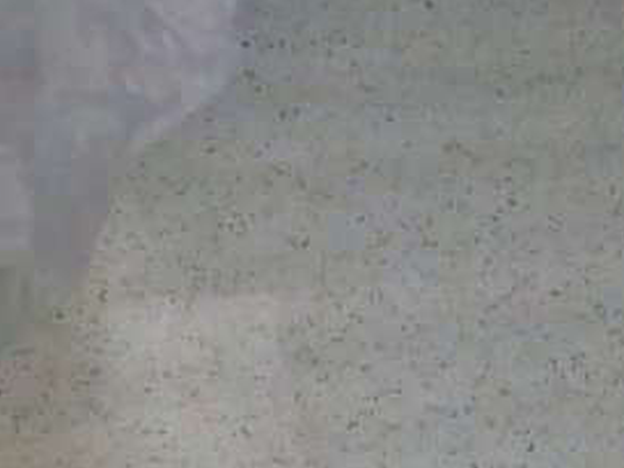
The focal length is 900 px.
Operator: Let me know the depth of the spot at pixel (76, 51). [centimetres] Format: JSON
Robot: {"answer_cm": 10.4}
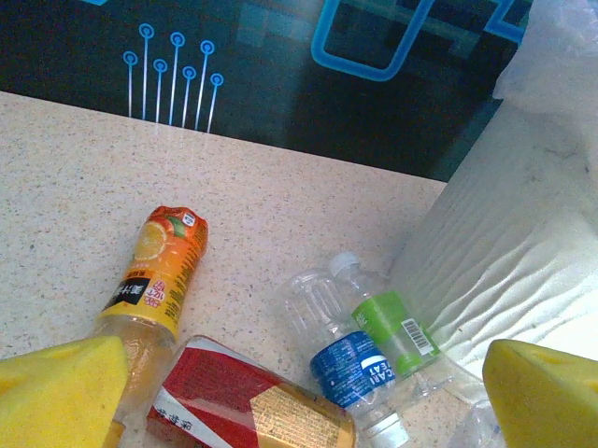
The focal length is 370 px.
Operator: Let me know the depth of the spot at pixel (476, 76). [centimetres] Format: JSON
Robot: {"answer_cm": 53.0}
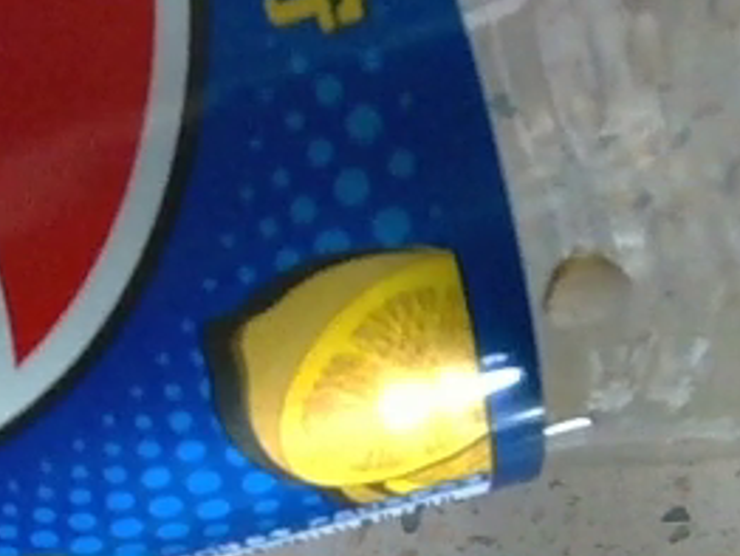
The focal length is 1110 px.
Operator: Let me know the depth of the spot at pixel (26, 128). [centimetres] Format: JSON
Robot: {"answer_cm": 5.9}
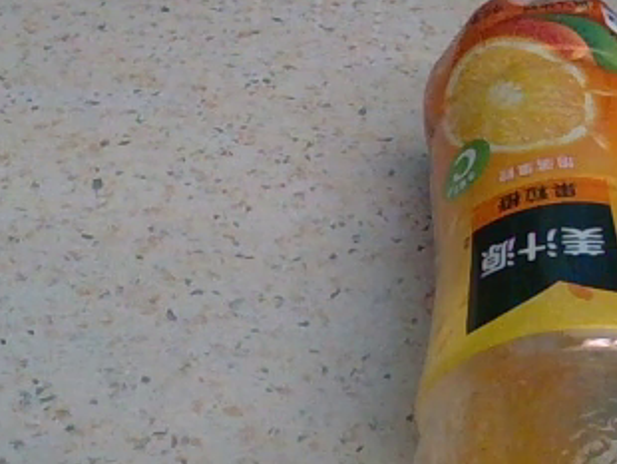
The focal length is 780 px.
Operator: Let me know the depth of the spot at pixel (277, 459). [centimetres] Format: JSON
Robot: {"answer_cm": 17.7}
